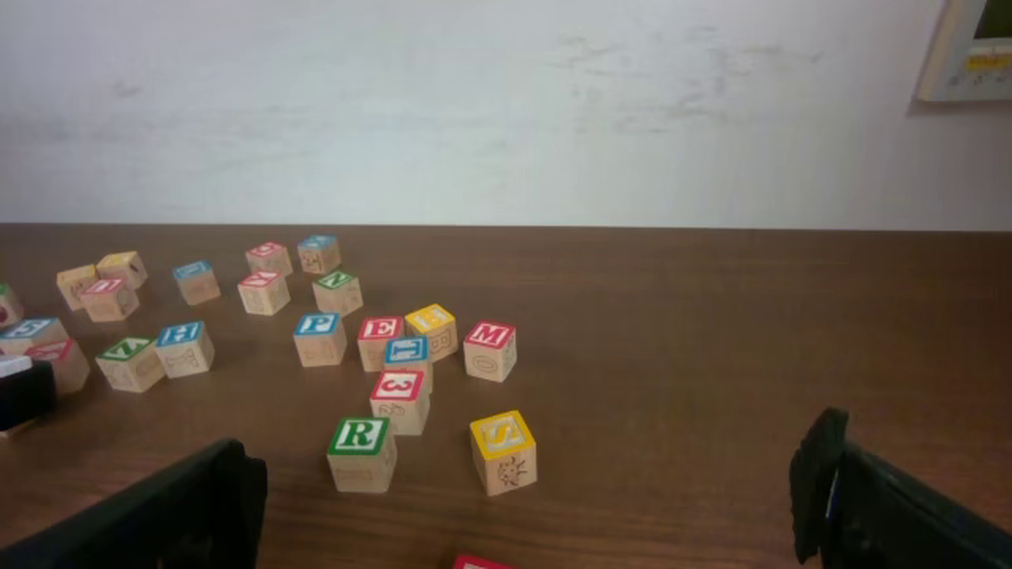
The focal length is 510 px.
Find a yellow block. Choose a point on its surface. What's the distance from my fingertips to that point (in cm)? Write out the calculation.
Where the fingertips would meet: at (500, 471), depth ≈ 9.5 cm
Yellow block: at (503, 437), depth ≈ 29.2 cm
Forward = object depth - fingertip depth = 29.2 - 9.5 = 19.7 cm
Right of the fingertips ≈ 0.1 cm
Down from the fingertips ≈ 5.3 cm
Total distance = sqrt(forward^2 + right^2 + down^2) = sqrt(19.7^2 + 0.1^2 + 5.3^2) = 20.4 cm
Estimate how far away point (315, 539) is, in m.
0.274
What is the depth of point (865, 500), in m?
0.075
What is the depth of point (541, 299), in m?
0.482
